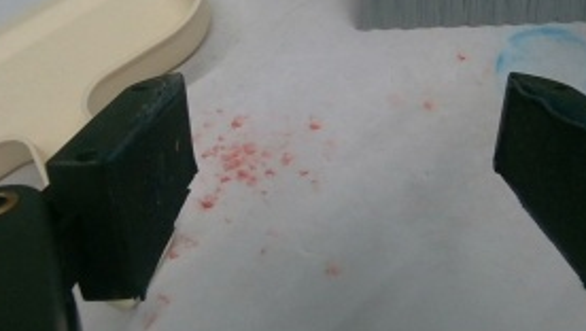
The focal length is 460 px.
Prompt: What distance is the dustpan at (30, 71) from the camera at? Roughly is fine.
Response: Around 228 mm.

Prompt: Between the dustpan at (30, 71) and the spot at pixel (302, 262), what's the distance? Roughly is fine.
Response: Around 169 mm.

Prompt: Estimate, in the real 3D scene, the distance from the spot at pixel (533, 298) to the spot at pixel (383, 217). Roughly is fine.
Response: Around 52 mm.

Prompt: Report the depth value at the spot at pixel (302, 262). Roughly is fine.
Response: Around 157 mm.

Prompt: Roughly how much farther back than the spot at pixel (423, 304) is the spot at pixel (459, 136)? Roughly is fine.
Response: Around 26 mm.

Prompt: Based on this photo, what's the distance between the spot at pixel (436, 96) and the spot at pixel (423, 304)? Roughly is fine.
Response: Around 81 mm.

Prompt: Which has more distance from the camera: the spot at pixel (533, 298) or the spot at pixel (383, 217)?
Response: The spot at pixel (383, 217).

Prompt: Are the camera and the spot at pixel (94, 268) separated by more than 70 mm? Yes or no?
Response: Yes.

